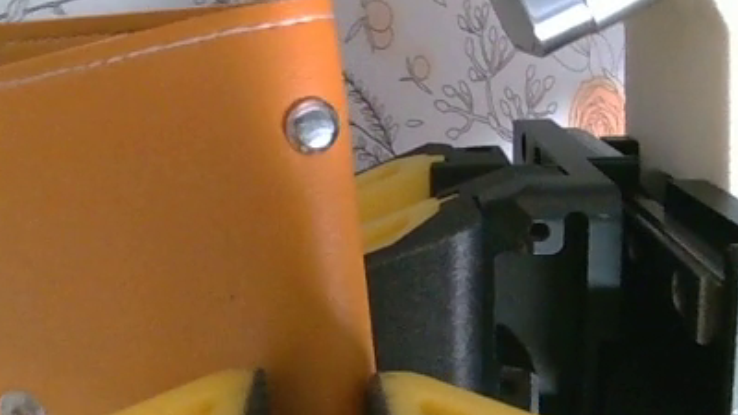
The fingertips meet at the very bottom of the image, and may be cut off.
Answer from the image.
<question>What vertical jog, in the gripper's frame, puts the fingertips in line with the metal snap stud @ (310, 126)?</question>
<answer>You'd move 0.04 meters up.</answer>
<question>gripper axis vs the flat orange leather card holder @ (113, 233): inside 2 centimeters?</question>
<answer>No.</answer>
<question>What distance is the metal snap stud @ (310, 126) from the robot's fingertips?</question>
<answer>That's about 0.04 meters.</answer>
